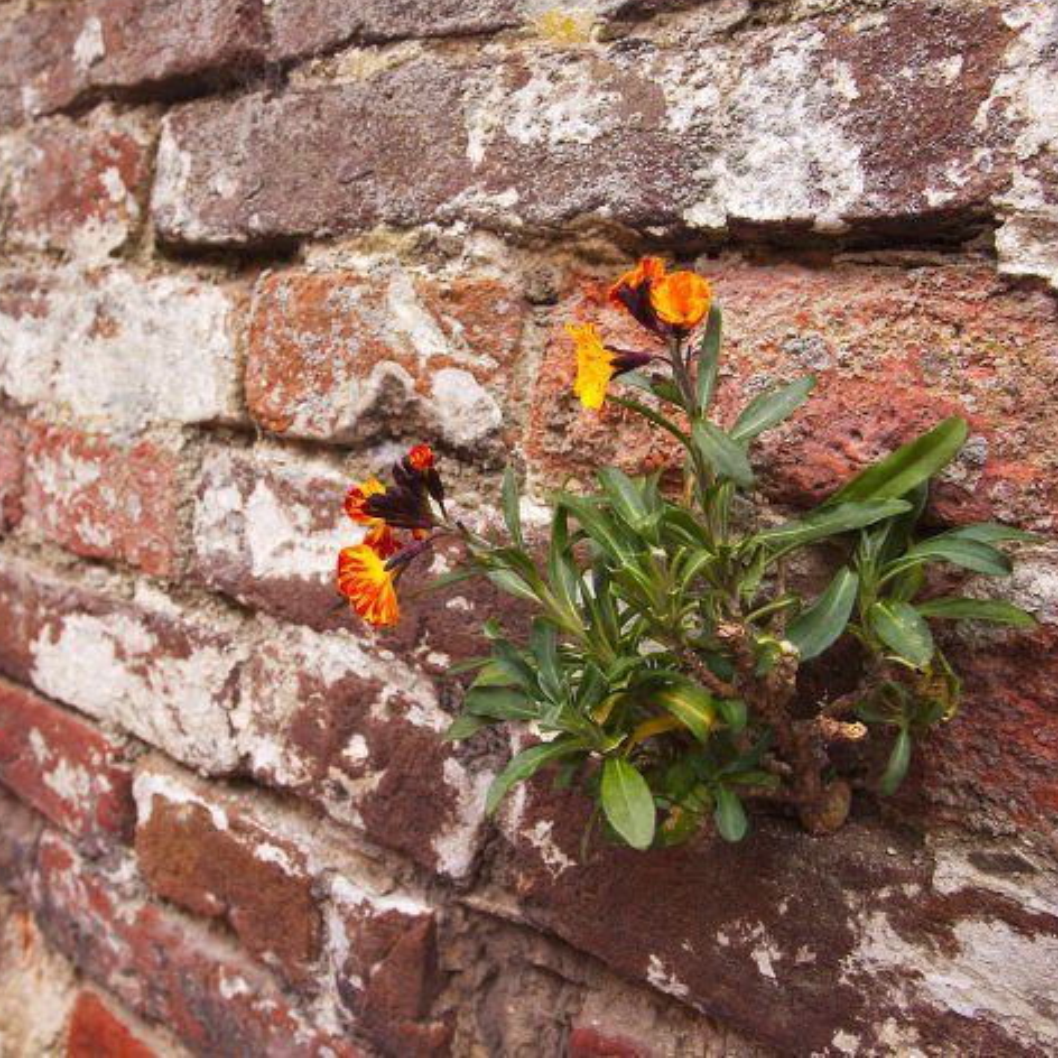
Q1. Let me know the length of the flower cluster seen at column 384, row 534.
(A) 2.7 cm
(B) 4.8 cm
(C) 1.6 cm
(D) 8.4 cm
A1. (B)

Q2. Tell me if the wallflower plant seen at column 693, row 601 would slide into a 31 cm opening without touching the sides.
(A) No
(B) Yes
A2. (B)

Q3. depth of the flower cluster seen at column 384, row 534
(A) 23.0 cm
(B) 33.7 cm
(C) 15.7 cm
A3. (B)

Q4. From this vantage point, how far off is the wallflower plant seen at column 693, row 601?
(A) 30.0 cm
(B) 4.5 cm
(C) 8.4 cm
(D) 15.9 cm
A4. (A)

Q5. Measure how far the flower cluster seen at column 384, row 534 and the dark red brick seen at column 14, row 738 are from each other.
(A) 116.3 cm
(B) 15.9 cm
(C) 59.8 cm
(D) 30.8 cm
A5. (D)

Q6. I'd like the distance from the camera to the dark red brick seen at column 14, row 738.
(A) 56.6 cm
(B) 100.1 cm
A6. (A)

